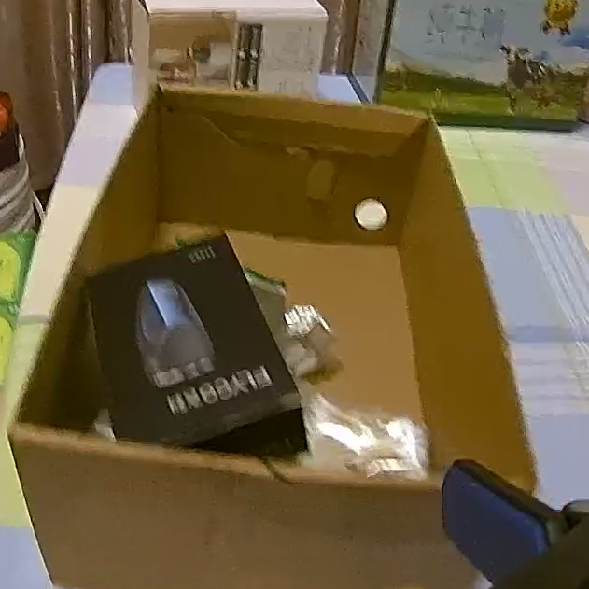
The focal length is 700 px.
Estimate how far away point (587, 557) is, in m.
0.077
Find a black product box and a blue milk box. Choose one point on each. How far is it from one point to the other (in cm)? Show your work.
Black product box: at (193, 367), depth ≈ 30.2 cm
Blue milk box: at (468, 30), depth ≈ 67.7 cm
Offset in the image plane ≈ 42.2 cm
Depth offset = 67.7 − 30.2 = 37.5 cm
Straight-line distance = √(offset in the image plane² + depth offset²) = √(42.2² + 37.5²) = 56.5 cm
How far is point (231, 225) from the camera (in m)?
0.579
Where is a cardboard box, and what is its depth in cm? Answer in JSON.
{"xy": [167, 523], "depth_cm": 28.1}
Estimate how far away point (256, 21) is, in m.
0.646
